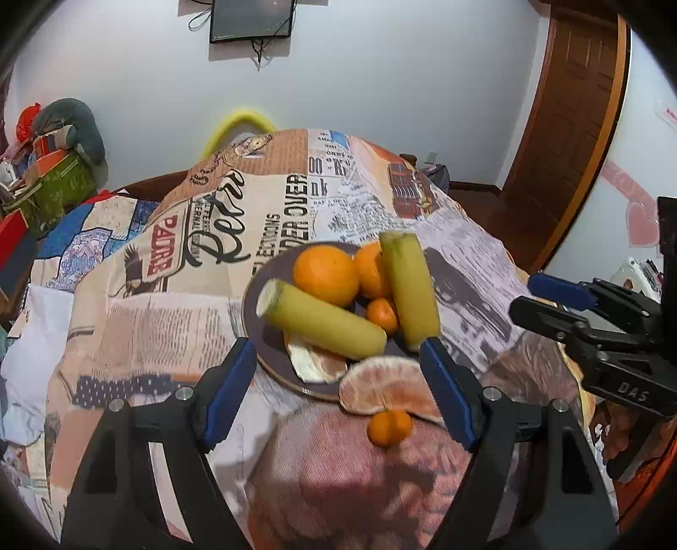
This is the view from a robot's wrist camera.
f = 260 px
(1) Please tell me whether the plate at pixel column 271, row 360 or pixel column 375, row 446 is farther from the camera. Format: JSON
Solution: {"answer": "plate at pixel column 271, row 360"}
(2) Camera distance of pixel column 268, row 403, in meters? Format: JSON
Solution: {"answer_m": 0.192}
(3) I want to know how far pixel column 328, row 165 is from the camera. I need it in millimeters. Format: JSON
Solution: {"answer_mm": 544}
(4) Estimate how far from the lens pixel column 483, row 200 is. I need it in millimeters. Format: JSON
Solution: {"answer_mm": 1938}
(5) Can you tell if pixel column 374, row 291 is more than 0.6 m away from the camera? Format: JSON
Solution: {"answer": false}
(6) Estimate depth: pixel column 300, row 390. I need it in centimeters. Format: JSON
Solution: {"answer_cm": 19.2}
